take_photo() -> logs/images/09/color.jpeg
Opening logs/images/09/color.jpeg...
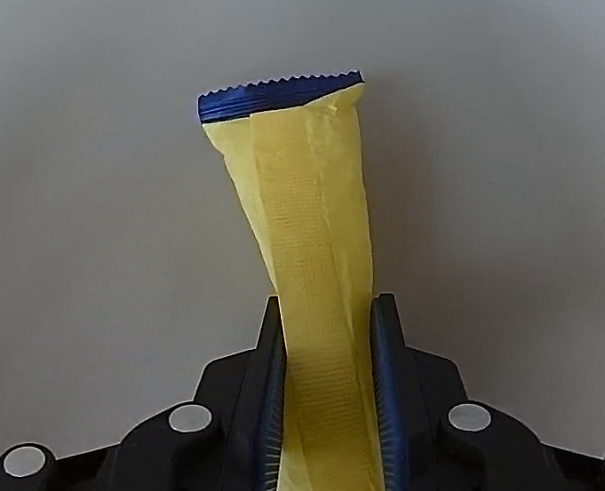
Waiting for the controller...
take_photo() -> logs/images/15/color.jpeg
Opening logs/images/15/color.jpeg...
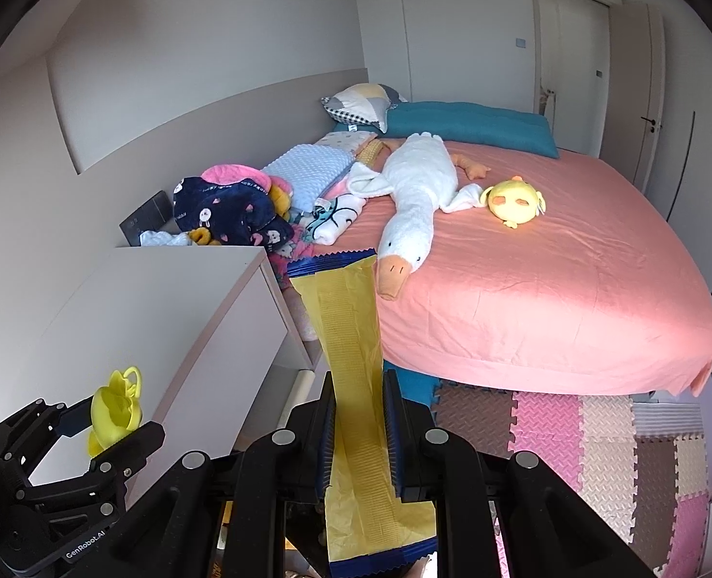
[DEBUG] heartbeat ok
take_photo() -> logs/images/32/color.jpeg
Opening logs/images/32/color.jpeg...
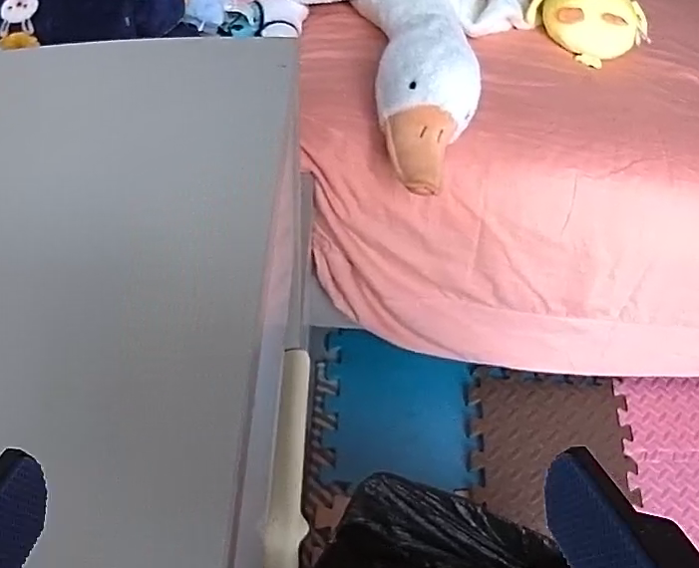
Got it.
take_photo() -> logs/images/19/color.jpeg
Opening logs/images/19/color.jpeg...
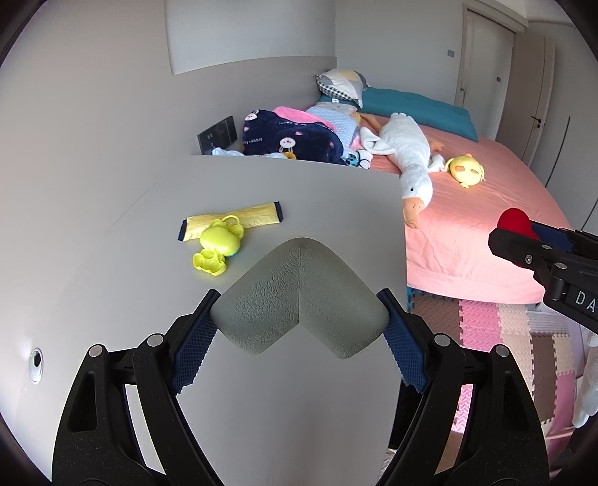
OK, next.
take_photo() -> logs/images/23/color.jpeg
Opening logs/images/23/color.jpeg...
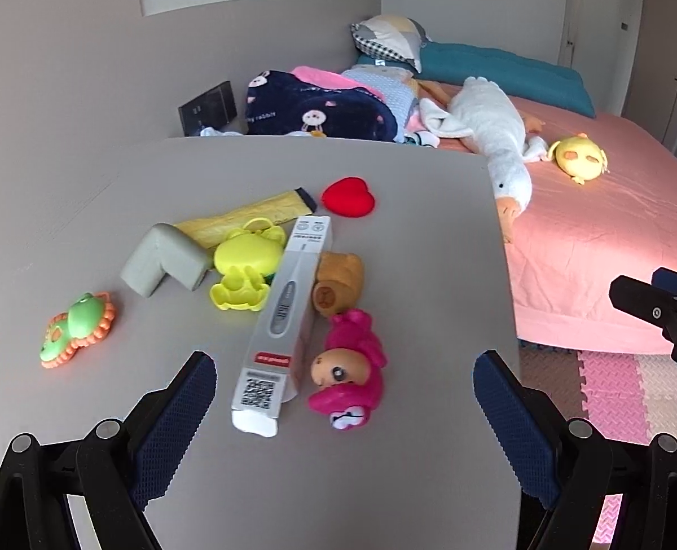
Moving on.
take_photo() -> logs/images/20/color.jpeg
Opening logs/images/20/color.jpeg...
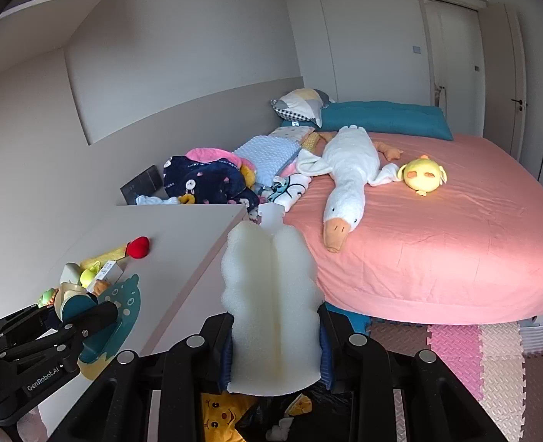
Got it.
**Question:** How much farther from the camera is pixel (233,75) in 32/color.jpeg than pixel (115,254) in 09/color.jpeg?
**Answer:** 17.9 cm

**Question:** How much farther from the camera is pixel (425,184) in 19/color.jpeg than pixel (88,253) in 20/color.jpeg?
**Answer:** 30.6 cm

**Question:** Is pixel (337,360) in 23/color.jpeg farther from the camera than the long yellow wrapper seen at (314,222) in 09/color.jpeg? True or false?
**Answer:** true

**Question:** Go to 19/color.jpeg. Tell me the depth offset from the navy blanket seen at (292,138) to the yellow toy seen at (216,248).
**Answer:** -34.6 cm

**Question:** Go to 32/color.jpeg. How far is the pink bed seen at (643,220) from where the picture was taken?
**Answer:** 81.8 cm

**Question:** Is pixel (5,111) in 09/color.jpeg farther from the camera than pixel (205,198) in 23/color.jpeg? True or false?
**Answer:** false

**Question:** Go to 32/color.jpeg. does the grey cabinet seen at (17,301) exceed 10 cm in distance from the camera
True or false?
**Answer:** true

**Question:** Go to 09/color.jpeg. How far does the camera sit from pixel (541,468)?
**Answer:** 6.8 cm

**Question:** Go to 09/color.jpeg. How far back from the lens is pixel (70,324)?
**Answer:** 14.4 cm

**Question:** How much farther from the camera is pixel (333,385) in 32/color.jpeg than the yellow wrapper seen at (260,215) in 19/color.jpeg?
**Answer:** 75.7 cm

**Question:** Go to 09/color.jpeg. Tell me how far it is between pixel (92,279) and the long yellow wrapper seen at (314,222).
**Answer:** 7.2 cm

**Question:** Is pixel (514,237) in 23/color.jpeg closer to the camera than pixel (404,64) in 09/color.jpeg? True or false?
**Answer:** false

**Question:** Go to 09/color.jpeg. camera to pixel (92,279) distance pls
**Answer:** 15.0 cm

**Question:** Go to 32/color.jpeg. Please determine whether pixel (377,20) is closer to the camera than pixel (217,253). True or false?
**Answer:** false

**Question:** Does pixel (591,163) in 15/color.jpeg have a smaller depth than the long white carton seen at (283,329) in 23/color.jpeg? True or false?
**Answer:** false

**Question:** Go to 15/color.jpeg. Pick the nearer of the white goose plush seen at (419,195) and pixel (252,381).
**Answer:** pixel (252,381)

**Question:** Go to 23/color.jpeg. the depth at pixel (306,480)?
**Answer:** 16.1 cm

